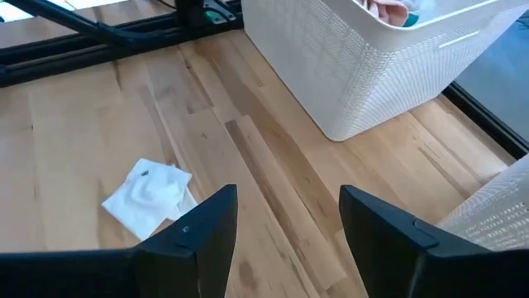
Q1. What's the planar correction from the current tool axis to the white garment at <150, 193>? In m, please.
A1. Go 0.164 m left and 0.118 m down.

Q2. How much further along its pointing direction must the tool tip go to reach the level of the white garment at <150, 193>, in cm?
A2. Approximately 20.7 cm.

